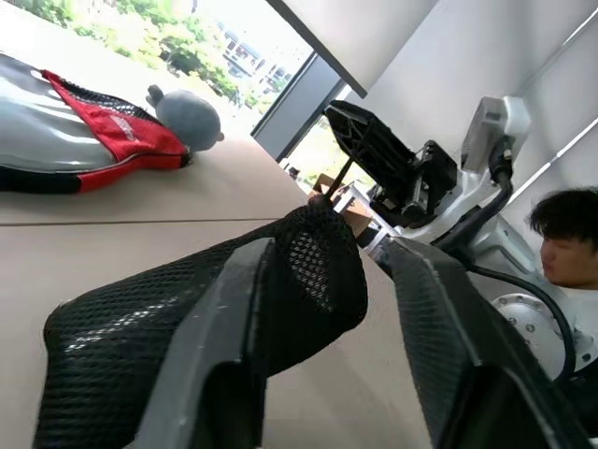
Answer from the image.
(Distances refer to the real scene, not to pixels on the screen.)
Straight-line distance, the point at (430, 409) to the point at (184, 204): 33.1 centimetres.
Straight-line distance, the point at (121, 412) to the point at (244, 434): 3.5 centimetres.
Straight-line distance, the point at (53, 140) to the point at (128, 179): 7.0 centimetres.
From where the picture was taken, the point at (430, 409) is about 6.6 centimetres away.
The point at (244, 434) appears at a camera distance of 6.1 centimetres.
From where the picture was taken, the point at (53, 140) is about 26.7 centimetres away.
